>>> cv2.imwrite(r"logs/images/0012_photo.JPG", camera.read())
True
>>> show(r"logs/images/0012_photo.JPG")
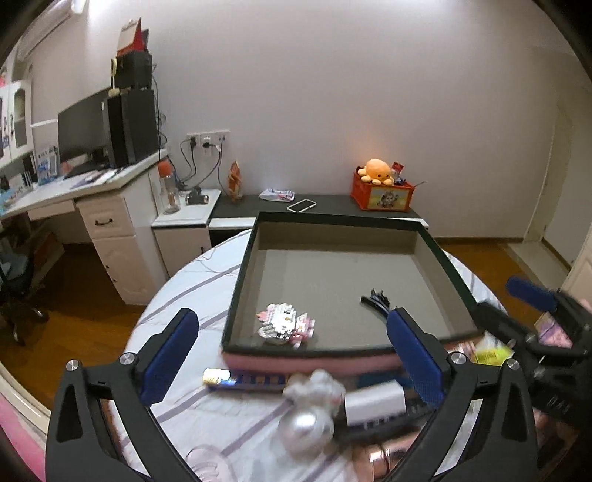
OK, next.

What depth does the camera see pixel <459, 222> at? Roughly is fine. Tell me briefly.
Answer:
1557 mm or so.
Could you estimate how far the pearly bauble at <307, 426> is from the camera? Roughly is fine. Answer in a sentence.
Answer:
The camera is 125 mm from the pearly bauble at <307, 426>.
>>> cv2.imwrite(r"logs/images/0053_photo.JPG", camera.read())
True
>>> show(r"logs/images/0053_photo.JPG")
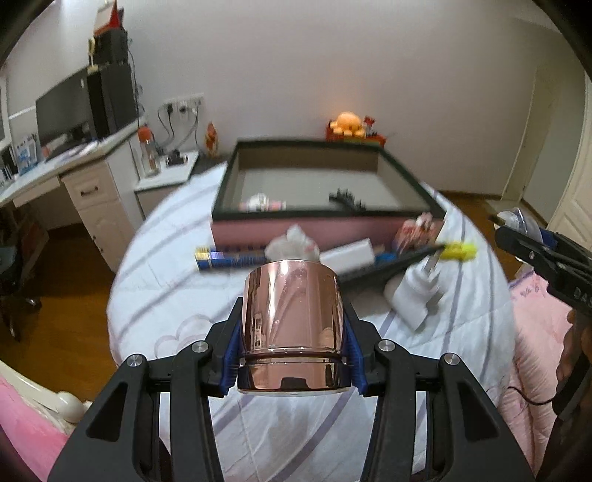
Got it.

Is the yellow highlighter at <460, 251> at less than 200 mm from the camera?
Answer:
no
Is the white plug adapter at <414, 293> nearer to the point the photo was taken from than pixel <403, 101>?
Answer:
yes
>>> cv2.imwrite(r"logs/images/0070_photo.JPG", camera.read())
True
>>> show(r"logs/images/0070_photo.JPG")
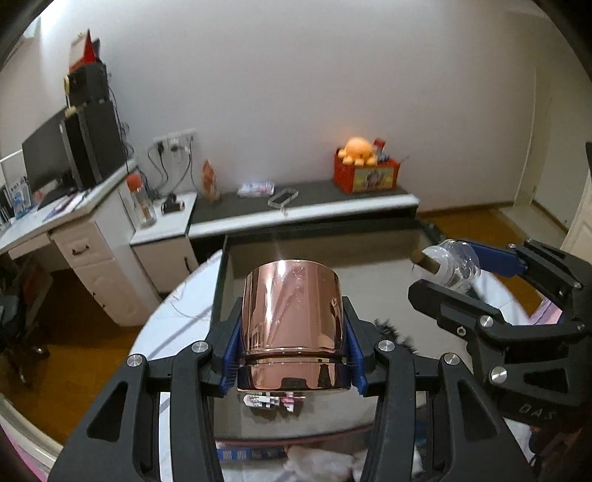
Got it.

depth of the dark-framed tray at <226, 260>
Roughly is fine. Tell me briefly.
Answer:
Roughly 267 mm from the viewpoint.
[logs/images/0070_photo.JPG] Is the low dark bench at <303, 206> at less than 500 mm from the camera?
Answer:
no
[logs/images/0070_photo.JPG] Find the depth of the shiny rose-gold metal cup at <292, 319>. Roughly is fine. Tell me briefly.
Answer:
Depth: 79 mm.
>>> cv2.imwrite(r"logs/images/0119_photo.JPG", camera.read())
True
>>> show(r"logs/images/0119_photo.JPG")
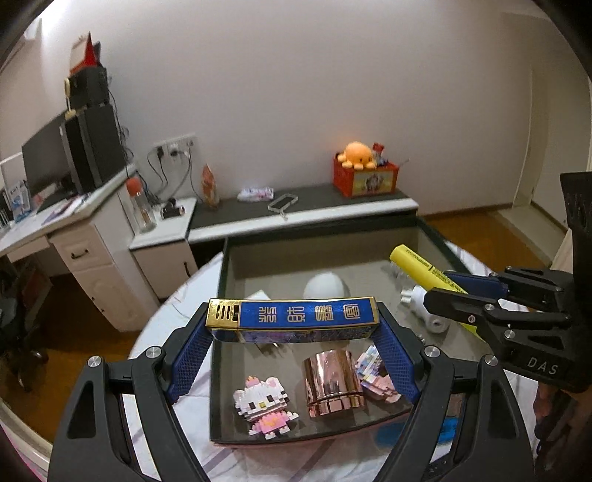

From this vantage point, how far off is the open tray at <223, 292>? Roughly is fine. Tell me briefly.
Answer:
Depth: 220 mm.
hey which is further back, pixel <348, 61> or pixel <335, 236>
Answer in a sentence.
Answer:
Pixel <348, 61> is further.
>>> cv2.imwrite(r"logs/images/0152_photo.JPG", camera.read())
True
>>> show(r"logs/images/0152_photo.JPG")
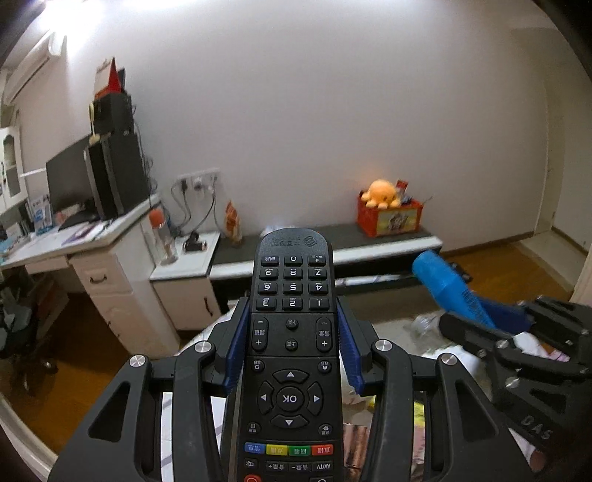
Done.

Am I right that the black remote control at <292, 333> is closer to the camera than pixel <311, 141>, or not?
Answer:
yes
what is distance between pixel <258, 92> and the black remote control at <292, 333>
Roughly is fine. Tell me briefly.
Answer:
Looks like 1138 mm.
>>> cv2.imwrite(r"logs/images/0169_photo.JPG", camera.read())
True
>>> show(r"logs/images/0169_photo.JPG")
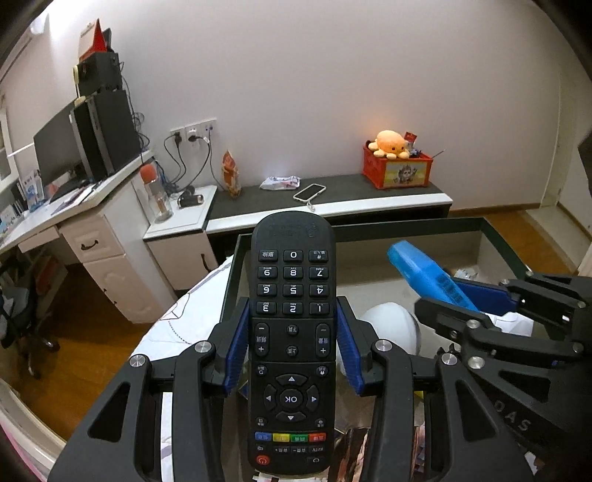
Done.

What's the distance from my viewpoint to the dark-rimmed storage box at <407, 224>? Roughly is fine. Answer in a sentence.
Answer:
It's about 199 mm away.
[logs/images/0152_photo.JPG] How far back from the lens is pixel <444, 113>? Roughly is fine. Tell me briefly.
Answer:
About 1014 mm.
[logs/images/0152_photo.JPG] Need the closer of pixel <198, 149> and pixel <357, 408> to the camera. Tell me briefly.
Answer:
Going with pixel <357, 408>.
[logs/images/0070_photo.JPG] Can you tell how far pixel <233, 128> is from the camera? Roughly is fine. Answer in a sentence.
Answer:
It's about 1016 mm away.
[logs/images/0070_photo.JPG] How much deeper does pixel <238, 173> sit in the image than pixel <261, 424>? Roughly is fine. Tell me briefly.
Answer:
Approximately 1018 mm.
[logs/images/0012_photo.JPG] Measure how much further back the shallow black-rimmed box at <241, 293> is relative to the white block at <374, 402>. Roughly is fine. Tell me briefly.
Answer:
Something like 99 mm.
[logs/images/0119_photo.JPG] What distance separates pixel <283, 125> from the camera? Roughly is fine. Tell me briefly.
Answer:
Around 1058 mm.
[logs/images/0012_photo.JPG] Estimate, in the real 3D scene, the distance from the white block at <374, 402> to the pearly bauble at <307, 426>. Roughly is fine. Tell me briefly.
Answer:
Approximately 56 mm.
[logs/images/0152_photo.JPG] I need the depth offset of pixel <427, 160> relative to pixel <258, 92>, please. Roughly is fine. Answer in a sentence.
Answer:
The gap is 239 mm.
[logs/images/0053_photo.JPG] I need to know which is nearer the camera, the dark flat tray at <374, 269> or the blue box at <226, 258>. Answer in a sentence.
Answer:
The dark flat tray is the nearer one.
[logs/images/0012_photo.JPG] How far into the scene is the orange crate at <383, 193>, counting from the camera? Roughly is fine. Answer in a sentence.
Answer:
It's roughly 1142 mm from the lens.
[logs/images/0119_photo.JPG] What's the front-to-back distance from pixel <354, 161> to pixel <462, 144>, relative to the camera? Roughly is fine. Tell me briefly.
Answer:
By about 243 mm.
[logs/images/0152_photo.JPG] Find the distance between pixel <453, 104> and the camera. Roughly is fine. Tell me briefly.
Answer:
About 981 mm from the camera.
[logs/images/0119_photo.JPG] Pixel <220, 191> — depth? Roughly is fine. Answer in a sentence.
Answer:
The camera is 1190 mm from pixel <220, 191>.
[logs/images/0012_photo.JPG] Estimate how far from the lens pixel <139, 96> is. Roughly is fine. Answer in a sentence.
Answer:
I'd say 723 mm.
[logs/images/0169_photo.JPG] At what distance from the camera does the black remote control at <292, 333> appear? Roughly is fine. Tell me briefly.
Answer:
Somewhere near 98 mm.
